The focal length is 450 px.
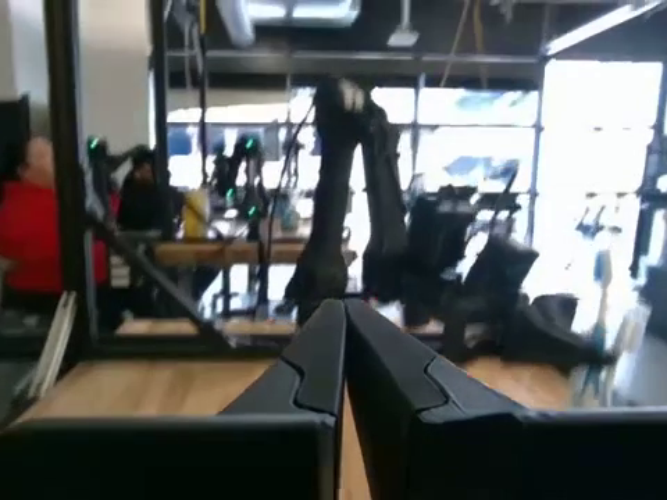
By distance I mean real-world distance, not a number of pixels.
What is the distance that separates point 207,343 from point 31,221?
5.088 ft

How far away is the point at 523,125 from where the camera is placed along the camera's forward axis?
14.022ft

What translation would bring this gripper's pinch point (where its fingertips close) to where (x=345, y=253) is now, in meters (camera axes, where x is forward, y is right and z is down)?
(0.570, 0.012, -0.013)

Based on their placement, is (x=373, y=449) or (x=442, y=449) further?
(x=373, y=449)

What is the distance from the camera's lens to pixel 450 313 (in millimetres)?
420

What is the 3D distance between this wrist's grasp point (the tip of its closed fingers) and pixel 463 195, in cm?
40.7

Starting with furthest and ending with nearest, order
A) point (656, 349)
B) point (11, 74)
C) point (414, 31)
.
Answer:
point (414, 31), point (11, 74), point (656, 349)

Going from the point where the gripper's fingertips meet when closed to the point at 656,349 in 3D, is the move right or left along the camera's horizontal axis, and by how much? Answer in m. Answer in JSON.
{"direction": "right", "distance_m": 2.043}

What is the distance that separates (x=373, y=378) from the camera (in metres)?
0.08

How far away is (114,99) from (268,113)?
1.50 m

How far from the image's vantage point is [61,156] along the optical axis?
2.029ft

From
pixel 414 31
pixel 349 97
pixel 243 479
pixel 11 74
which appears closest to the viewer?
pixel 243 479

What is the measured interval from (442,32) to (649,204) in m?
2.30

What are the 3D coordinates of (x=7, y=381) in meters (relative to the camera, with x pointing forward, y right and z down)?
(0.603, -0.456, 0.184)

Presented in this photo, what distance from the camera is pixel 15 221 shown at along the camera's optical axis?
5.893 feet

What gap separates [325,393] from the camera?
6.3 cm

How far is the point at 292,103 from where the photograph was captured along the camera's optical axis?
435.0 centimetres

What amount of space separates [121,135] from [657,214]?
4.28 m

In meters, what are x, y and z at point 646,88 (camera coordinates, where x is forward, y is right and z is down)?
(4.011, 2.710, -1.405)

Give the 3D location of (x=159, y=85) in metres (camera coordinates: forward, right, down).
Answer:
(1.815, -0.722, -0.681)

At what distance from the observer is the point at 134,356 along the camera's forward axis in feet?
2.23

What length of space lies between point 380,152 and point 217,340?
0.38 meters

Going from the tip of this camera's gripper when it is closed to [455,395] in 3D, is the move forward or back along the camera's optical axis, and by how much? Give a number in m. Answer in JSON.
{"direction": "back", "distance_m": 0.047}

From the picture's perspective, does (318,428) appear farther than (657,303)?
No

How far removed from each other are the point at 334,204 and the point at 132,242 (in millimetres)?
1353

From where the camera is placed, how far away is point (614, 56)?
3.99 m
